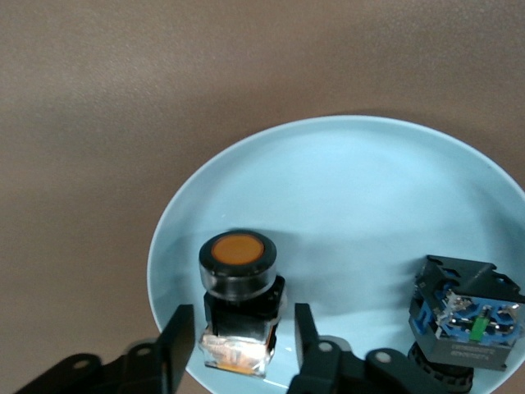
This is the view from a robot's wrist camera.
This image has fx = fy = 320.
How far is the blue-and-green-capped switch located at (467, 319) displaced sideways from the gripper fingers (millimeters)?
Close to 95 mm to the right.

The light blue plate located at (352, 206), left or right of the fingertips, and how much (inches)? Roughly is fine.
Roughly 2 in to the right for the light blue plate located at (352, 206).

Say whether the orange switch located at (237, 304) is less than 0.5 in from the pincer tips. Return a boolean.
false

